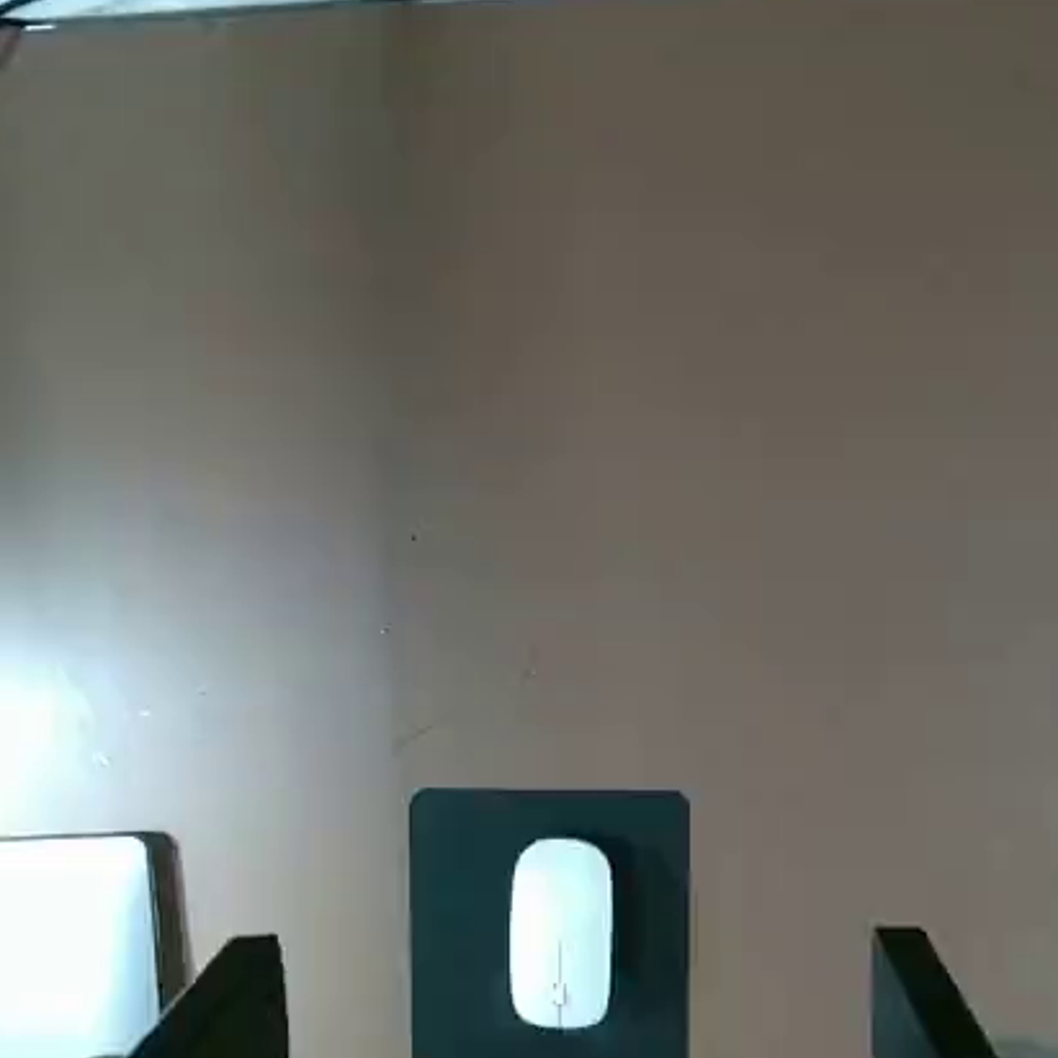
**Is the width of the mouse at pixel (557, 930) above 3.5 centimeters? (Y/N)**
Y

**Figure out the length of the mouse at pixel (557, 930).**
11 centimeters

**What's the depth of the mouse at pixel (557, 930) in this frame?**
56 centimeters

